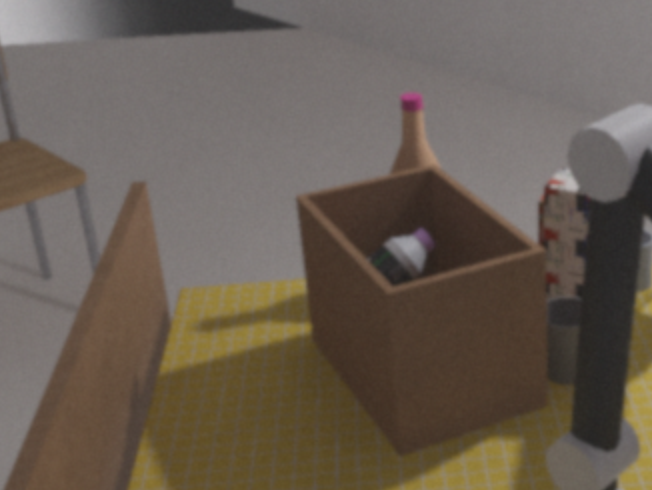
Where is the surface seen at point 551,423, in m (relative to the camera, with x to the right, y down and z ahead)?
(0.273, 0.219, 1.345)

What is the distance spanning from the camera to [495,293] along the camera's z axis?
127.6cm

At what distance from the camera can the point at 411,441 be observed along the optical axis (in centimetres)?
131.8

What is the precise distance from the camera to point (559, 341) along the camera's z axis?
1.38 meters

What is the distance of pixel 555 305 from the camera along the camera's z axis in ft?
4.69

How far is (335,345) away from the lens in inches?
58.01

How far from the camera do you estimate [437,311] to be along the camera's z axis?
4.123 ft

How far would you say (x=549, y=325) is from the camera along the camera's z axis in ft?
4.50

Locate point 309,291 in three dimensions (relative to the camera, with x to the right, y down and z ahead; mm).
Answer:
(-21, 63, 1531)

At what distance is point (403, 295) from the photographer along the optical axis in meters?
1.23

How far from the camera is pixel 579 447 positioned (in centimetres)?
108.5
